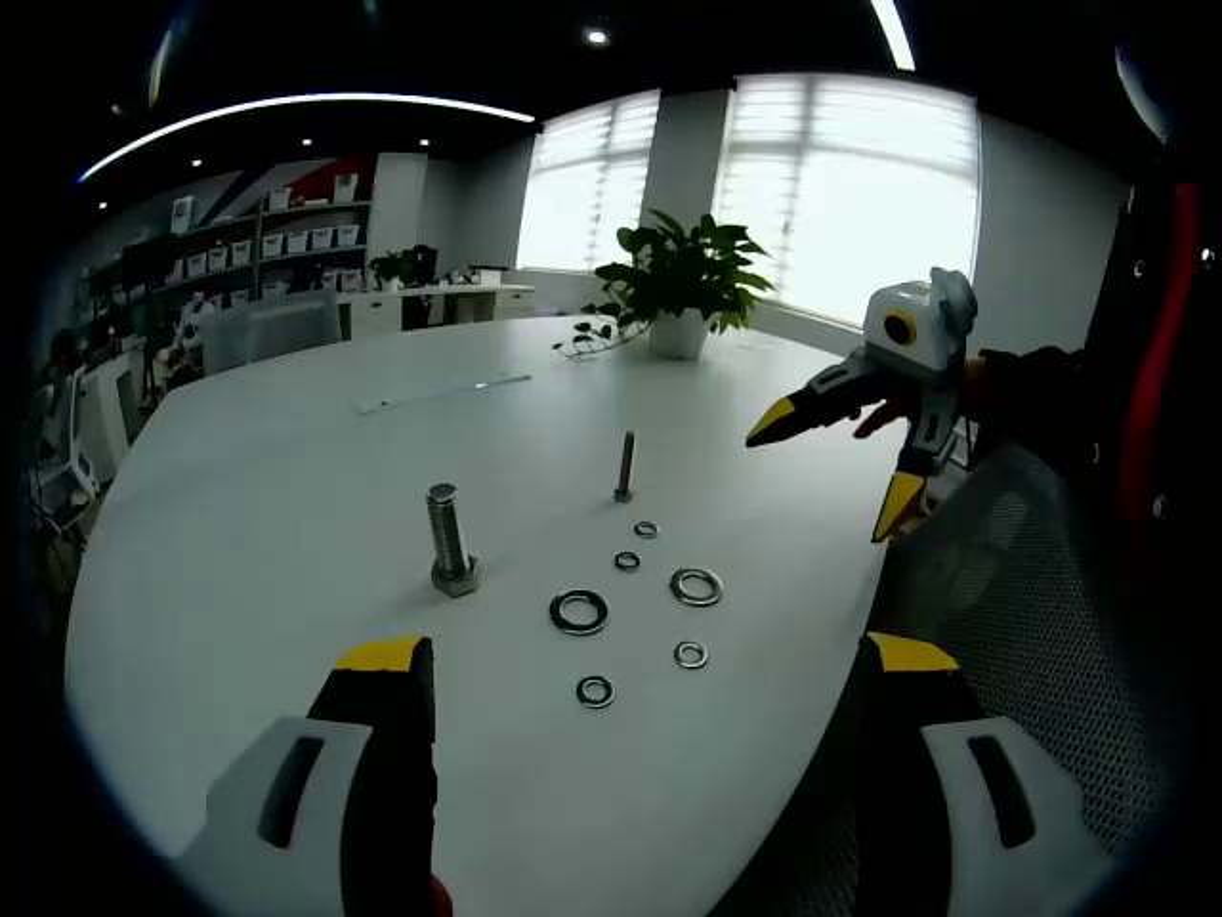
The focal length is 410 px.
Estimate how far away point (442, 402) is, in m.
0.510
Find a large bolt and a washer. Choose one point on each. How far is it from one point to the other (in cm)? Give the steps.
Large bolt: pixel (455, 568), depth ≈ 22.1 cm
Washer: pixel (569, 597), depth ≈ 24.0 cm
Gap in the image plane ≈ 7.1 cm
Depth gap = 24.0 - 22.1 = 1.9 cm
Straight-line distance = sqrt(gap in the image plane^2 + depth gap^2) = sqrt(7.1^2 + 1.9^2) = 7.3 cm
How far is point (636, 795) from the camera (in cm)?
13.3
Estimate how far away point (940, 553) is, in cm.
25.4
